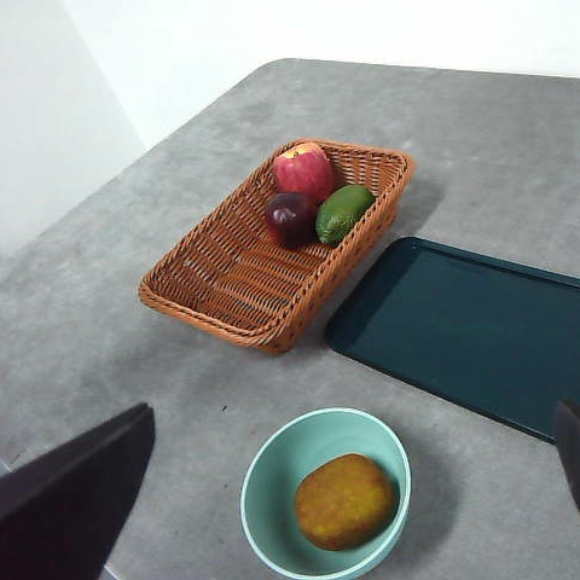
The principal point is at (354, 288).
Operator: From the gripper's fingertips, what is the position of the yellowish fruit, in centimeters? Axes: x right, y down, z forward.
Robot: (-0.9, 11.7, 25.2)
